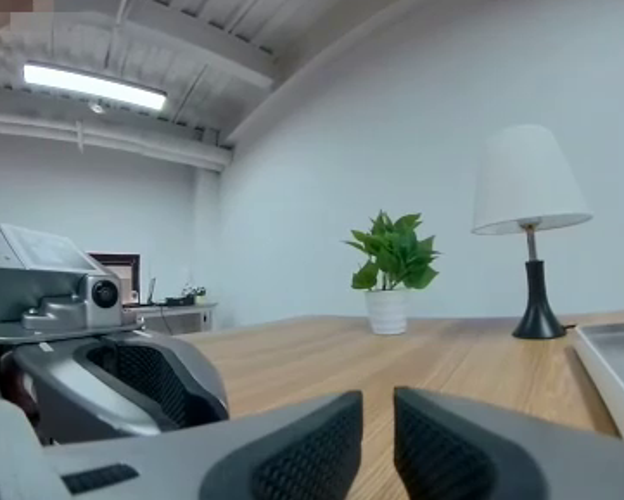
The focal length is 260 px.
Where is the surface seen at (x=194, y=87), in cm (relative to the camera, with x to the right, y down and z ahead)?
(-128.5, -167.6, 249.8)

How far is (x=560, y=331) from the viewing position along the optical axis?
295 mm

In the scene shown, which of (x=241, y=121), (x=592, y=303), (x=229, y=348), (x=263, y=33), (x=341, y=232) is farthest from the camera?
(x=241, y=121)

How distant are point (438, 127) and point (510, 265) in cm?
78.0

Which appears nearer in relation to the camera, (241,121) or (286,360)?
(286,360)

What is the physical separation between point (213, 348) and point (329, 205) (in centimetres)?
130.7

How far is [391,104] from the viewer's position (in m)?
1.38

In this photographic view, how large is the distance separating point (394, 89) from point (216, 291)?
2629mm

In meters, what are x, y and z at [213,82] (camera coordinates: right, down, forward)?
(-1.064, -1.692, 2.451)

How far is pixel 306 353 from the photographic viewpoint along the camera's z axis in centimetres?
44.6

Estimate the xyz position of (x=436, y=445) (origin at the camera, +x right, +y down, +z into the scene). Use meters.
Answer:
(0.038, 0.064, 0.066)

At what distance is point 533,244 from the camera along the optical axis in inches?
13.89

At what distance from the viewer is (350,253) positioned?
1.55 meters

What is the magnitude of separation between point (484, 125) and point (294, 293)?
5.240 ft

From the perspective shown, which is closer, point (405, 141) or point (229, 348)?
point (229, 348)

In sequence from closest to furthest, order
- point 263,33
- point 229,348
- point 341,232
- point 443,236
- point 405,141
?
point 229,348, point 443,236, point 405,141, point 341,232, point 263,33

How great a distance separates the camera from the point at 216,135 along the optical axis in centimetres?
325.5

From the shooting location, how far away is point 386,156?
54.66 inches

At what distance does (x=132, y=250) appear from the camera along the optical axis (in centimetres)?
279.0

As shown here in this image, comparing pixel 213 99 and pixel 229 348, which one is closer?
pixel 229 348

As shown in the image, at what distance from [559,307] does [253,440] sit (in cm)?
119.7

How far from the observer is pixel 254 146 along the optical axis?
254.7 cm

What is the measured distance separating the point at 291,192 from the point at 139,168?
2152 millimetres
